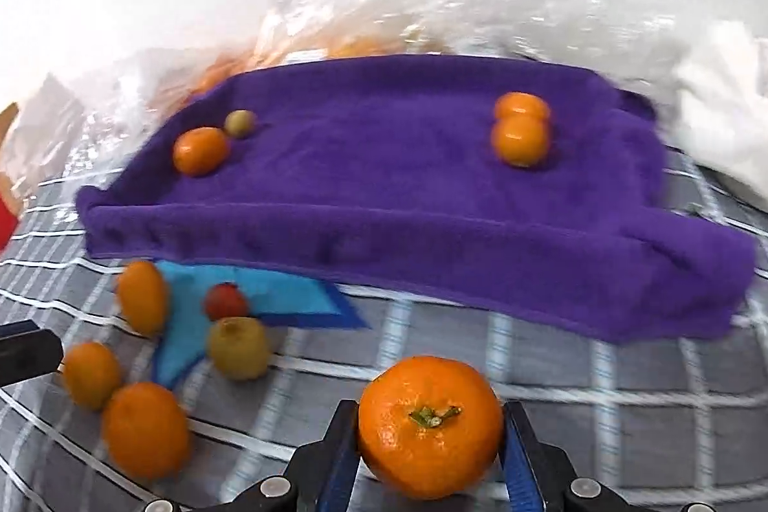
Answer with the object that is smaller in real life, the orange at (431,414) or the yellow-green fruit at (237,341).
yellow-green fruit
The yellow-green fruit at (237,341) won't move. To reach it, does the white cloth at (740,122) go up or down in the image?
down
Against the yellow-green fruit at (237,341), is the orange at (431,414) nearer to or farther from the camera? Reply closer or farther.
closer
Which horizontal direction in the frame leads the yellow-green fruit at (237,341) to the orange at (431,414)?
right
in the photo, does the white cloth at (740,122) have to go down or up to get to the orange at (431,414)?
down
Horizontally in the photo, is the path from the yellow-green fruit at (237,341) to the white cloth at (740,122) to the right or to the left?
right
